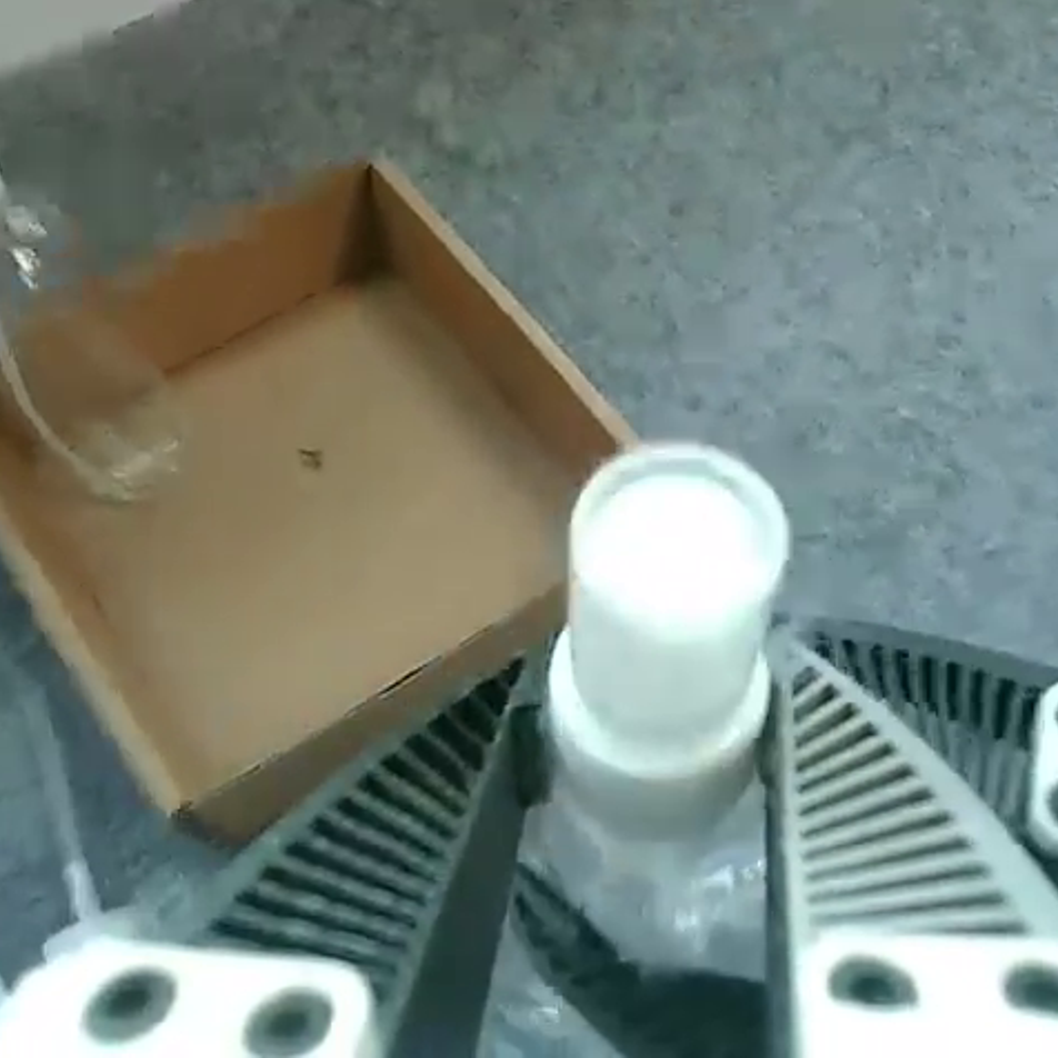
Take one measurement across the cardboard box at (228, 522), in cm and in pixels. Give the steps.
Real size ≈ 15.7 cm
Endpoints: (51, 637), (537, 325)
Size in pixels = √((537 - 51)² + (637 - 325)²) = 578 px
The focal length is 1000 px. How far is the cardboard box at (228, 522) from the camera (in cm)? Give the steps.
Depth = focal length · real size / size in pixels = 1000 · 15.7 / 578 = 27.2 cm
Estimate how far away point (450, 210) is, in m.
0.362
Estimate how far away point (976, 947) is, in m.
0.075
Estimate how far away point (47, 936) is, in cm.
24.6
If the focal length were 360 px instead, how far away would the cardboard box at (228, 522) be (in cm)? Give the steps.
Depth = focal length · real size / size in pixels = 360 · 15.7 / 578 = 9.8 cm
